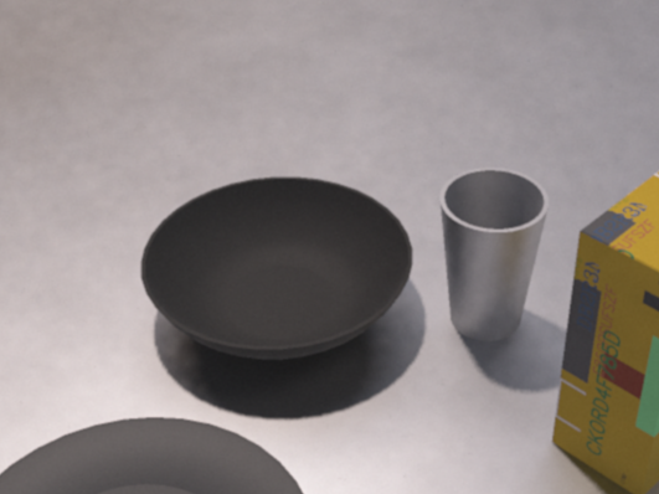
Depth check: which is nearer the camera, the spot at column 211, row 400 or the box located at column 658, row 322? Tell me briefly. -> The box located at column 658, row 322 is nearer.
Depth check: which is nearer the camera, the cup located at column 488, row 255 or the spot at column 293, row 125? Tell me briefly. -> The closer one is the cup located at column 488, row 255.
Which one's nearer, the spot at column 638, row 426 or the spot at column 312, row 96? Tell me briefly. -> Going with the spot at column 638, row 426.
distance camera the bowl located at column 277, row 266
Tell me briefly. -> The depth is 0.899 m.
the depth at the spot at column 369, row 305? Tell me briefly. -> I'd estimate 0.846 m.
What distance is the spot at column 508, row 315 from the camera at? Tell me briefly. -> Roughly 0.821 m from the viewpoint.
